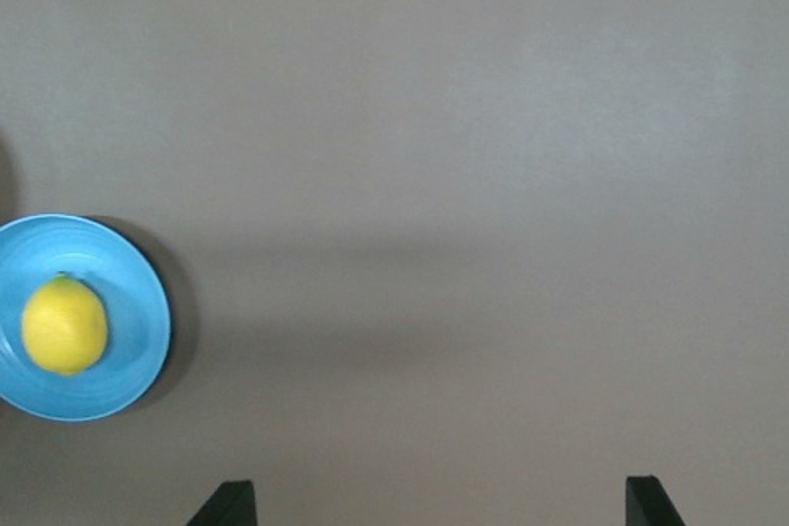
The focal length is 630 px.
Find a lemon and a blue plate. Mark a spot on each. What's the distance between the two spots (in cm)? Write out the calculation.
Lemon: pixel (64, 315), depth ≈ 54.4 cm
Blue plate: pixel (23, 254), depth ≈ 58.4 cm
Gap across the image ≈ 8.5 cm
Depth gap = 58.4 - 54.4 = 4.0 cm
Total distance = √(gap across the image² + depth gap²) = √(8.5² + 4.0²) = 9.4 cm
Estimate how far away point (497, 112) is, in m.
0.575
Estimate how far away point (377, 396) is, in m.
0.612
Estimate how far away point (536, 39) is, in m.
0.566
